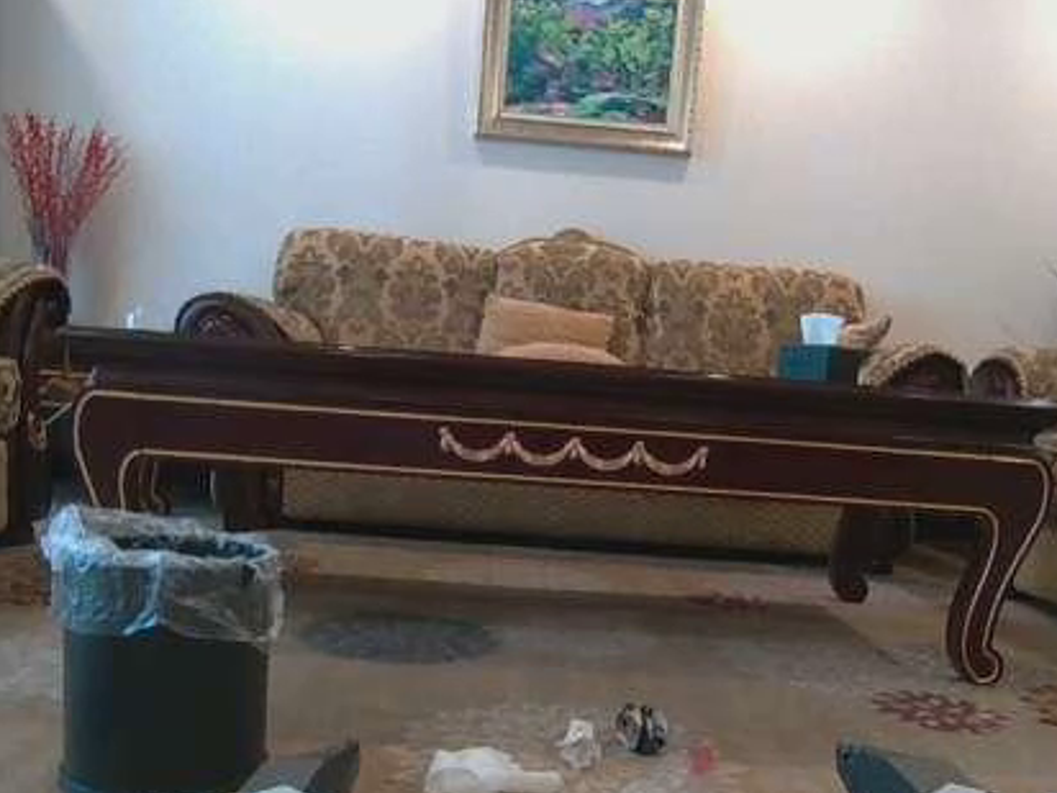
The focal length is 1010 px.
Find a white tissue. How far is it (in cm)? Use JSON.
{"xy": [468, 778], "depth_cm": 113.7}
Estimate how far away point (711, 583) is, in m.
2.582
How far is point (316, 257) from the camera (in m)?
3.447
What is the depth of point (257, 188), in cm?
368.7
